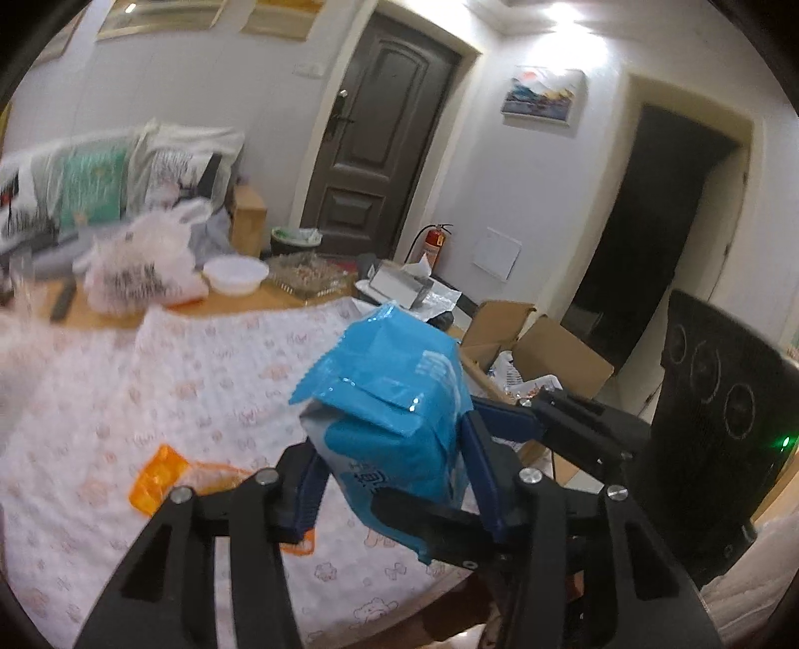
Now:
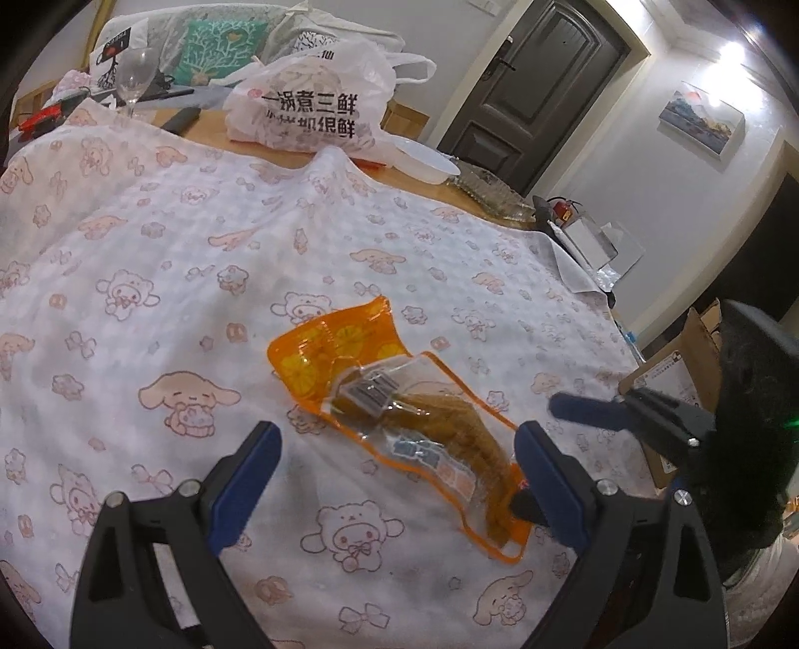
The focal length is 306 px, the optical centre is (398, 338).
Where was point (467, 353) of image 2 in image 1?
[237, 437]
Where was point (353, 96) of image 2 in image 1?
[152, 265]
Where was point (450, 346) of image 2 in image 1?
[223, 437]
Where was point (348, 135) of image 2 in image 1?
[163, 291]
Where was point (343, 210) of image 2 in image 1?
[164, 358]
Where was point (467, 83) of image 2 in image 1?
[311, 152]
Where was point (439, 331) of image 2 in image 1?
[218, 428]
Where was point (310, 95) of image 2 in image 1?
[128, 273]
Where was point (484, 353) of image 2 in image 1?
[253, 433]
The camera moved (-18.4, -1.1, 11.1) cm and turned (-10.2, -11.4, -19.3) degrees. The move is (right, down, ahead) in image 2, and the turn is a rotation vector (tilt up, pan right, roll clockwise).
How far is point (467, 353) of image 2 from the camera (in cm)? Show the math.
Match in image 1: (237, 437)
Lens distortion: too large to triangulate
Estimated depth ~ 22.2 cm
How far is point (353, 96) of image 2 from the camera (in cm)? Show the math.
Match in image 1: (152, 265)
Lens distortion: too large to triangulate
Estimated depth ~ 25.8 cm
